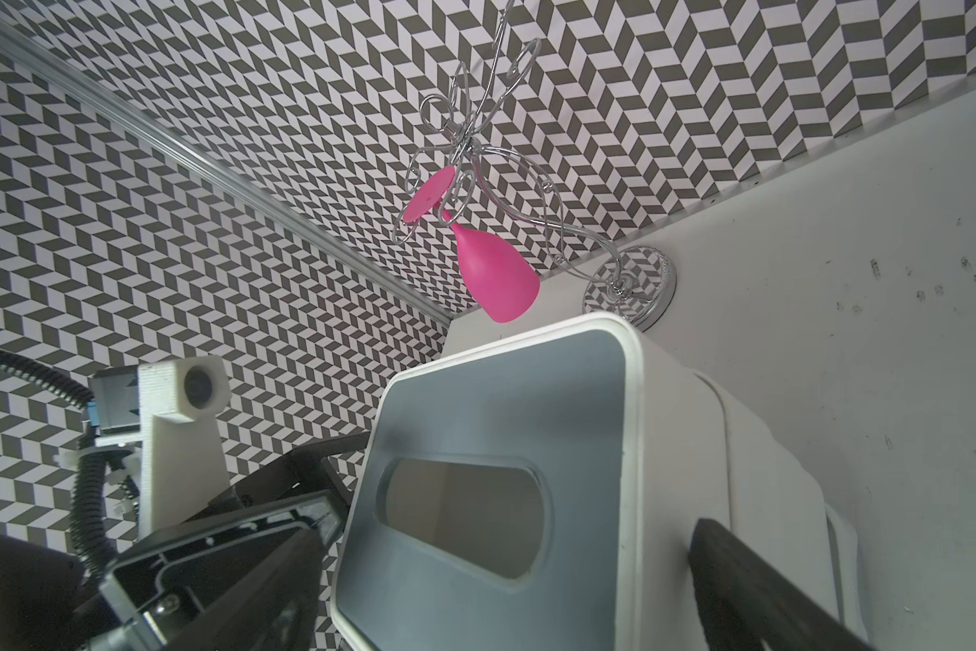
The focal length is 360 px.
[request] how much further forward from the gripper tips to the grey lid at pixel (526, 408)
a: 1.9 cm
b: 4.1 cm
c: 0.9 cm
d: 8.6 cm
[reply] b: 4.1 cm
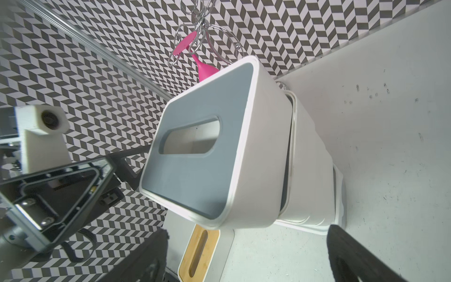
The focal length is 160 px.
[request] how much further forward from the gripper tips to the grey lid at pixel (188, 178)
a: 8.3 cm
b: 4.0 cm
c: 17.2 cm
[reply] b: 4.0 cm
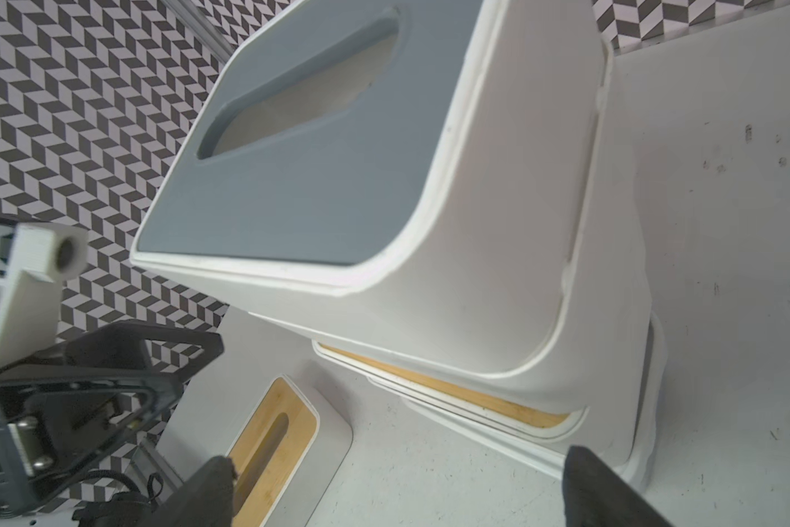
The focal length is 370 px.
[request] how much further forward from the gripper tips to the bamboo-lidded tissue box at pixel (293, 441)
a: 45.9 cm
b: 12.6 cm
c: 87.5 cm
d: 24.1 cm
[reply] d: 24.1 cm
